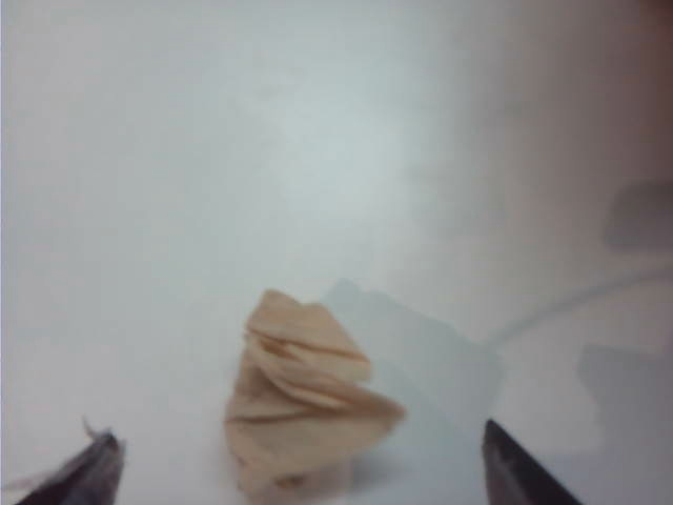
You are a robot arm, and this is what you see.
> Is the table at <211, 158> further back in the scene than the crumpled tan paper wad at <306, 404>? Answer in JSON.
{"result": true}
> distance from camera to the spot at pixel <158, 405>? (in cm) Answer in JSON.
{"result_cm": 16.6}
> Quick one: depth of the spot at pixel <425, 479>? (in cm) Answer in JSON.
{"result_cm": 16.0}
> What's the camera depth reading for the spot at pixel <315, 174>? (in cm) Answer in JSON.
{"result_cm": 18.4}
> How far back from the lens is the spot at pixel <92, 44>? (in cm) Answer in JSON.
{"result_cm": 19.6}
